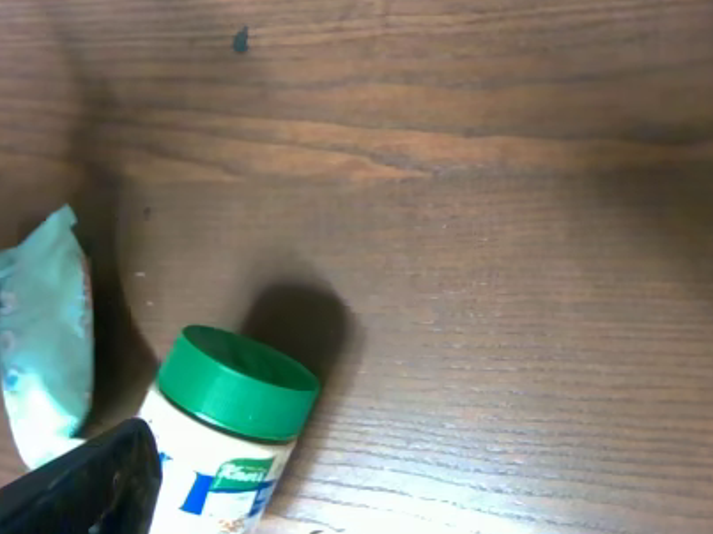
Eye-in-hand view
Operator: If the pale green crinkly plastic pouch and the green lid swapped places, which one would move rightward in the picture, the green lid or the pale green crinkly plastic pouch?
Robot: the pale green crinkly plastic pouch
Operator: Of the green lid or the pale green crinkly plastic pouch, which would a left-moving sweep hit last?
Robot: the pale green crinkly plastic pouch
